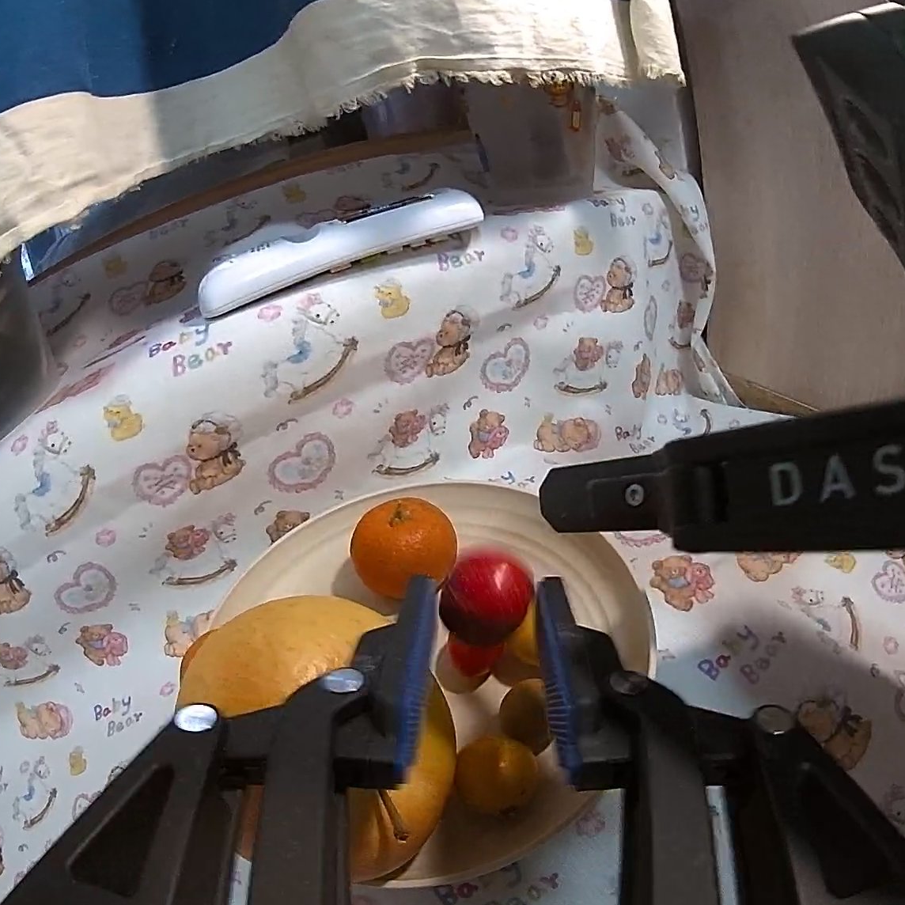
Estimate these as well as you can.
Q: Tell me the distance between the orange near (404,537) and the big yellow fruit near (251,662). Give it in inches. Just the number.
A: 4.4
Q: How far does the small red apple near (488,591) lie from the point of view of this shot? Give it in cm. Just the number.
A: 10.9
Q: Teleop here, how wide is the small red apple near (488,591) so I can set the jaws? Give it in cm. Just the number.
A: 2.0
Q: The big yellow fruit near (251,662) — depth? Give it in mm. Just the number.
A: 101
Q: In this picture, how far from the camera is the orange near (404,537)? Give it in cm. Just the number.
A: 20.9
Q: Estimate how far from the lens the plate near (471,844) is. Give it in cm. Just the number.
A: 12.1
